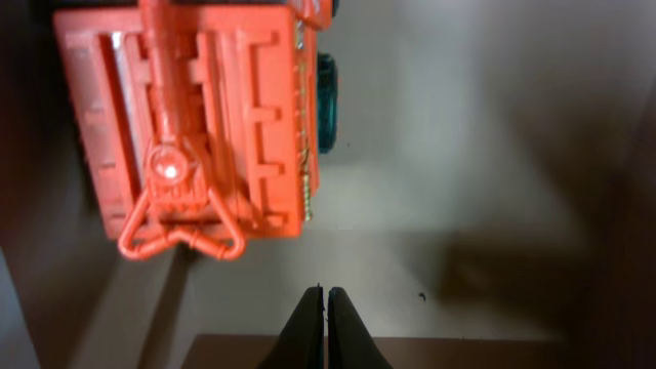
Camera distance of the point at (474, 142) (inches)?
5

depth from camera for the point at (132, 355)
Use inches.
5

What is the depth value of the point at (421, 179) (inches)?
5

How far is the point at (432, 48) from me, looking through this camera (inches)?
5

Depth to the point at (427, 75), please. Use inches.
5

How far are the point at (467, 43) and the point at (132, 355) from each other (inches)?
6

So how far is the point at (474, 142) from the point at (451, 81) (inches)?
1

